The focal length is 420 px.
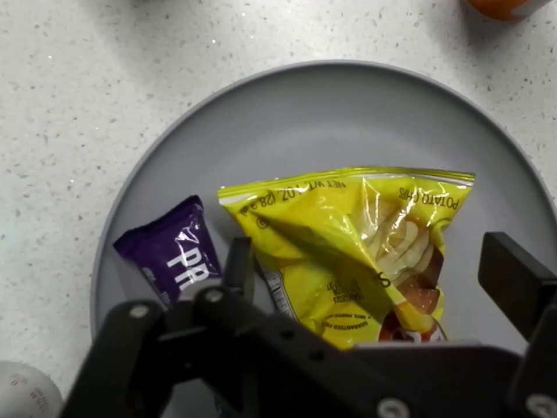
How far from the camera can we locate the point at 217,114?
0.228 m

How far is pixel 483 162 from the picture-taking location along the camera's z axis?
0.242 metres

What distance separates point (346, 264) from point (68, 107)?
0.172m

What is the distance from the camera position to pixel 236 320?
0.100m

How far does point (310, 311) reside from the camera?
0.729 feet

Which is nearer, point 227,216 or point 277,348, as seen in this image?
point 277,348

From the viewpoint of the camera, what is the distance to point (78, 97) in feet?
0.768

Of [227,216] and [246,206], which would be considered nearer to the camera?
[246,206]

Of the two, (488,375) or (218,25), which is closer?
(488,375)

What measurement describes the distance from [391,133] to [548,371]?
184 mm

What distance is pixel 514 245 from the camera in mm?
143

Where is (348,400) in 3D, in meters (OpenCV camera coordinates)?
(0.012, 0.032, 0.070)

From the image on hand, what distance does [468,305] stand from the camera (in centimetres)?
24.8

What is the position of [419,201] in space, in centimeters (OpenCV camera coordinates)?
(7.3, -0.4, 21.6)

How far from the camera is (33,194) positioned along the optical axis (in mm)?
235

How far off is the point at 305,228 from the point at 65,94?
0.500 ft

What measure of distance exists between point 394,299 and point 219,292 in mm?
96
